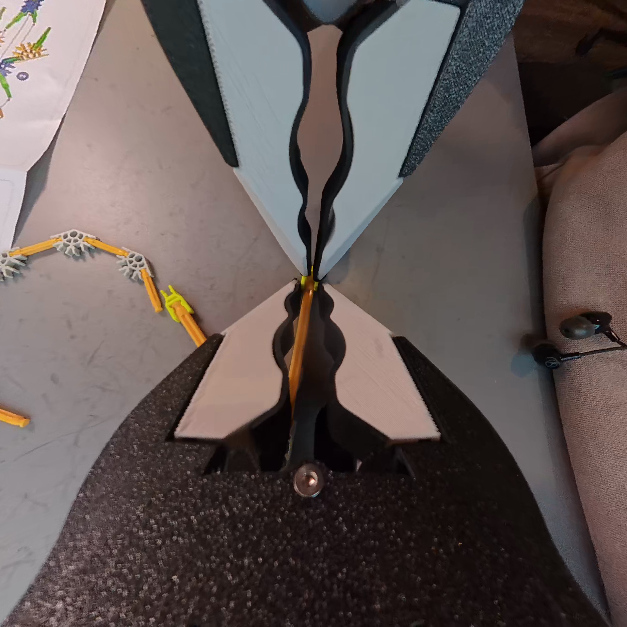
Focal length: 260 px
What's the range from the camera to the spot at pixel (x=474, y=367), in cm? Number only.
15.3
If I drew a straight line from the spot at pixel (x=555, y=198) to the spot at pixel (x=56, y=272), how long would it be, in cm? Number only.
29.7
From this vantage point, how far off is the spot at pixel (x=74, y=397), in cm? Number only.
13.0
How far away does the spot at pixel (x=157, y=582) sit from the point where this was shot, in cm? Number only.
4.0
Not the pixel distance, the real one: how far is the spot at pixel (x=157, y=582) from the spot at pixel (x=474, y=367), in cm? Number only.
16.3
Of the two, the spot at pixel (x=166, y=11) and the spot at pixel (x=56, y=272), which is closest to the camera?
spot at pixel (x=166, y=11)
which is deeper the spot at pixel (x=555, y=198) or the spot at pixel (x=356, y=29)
spot at pixel (x=555, y=198)
